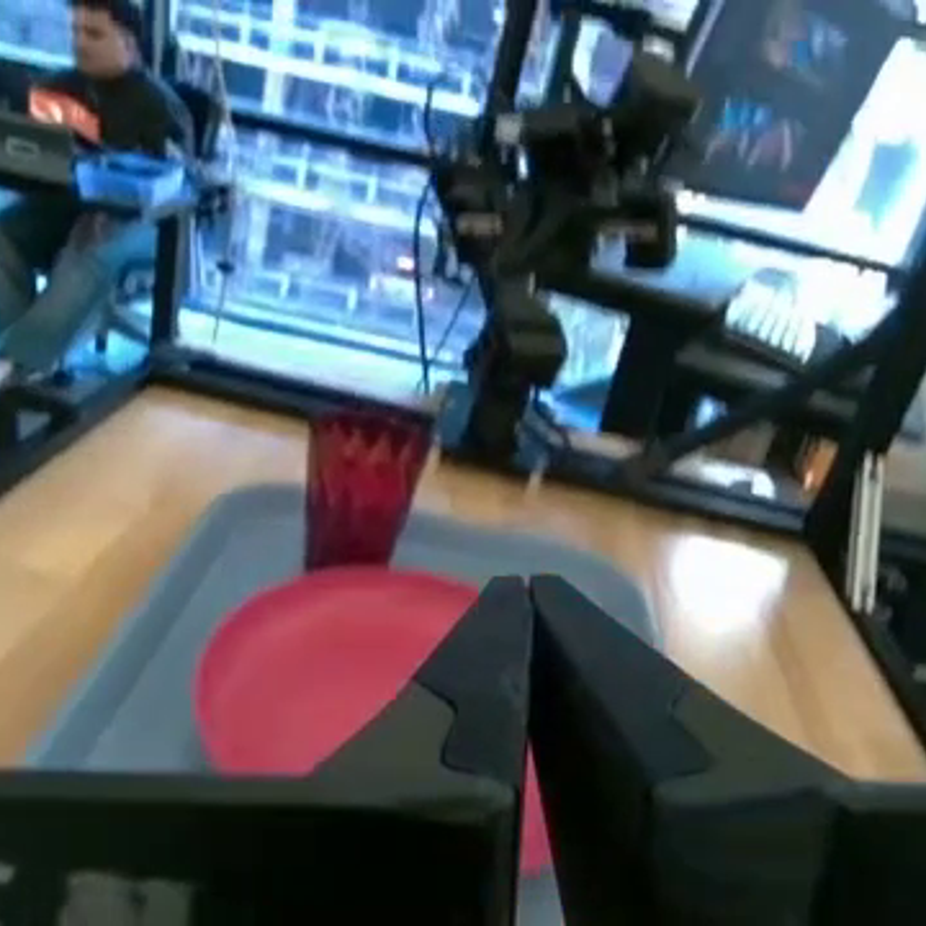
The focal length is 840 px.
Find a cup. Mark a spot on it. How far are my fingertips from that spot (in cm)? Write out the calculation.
Where the fingertips would meet: at (521, 616), depth ≈ 11.0 cm
Cup: at (371, 446), depth ≈ 62.8 cm
Ahead = object depth - fingertip depth = 62.8 - 11.0 = 51.8 cm
Right of the fingertips ≈ -6.5 cm
Down from the fingertips ≈ -3.8 cm
Total distance = sqrt(ahead^2 + right^2 + down^2) = sqrt(51.8^2 + (-6.5)^2 + (-3.8)^2) = 52.3 cm
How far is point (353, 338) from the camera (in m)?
3.598
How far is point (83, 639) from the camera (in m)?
0.512
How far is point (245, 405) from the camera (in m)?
0.885
